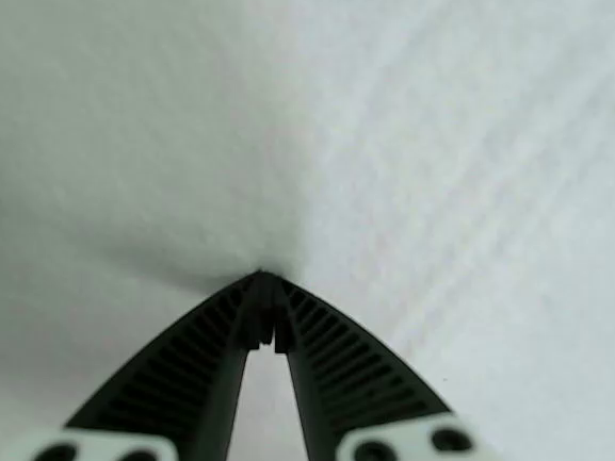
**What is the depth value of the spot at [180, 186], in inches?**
I'd say 5 inches.

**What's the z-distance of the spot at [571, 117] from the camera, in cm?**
It's roughly 13 centimeters from the lens.

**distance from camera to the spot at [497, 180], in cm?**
Approximately 14 centimeters.

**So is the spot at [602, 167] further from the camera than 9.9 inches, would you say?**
No.

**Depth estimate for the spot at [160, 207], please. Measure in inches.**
Maybe 5 inches.

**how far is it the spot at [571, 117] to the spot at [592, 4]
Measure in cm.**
3 centimeters or so.

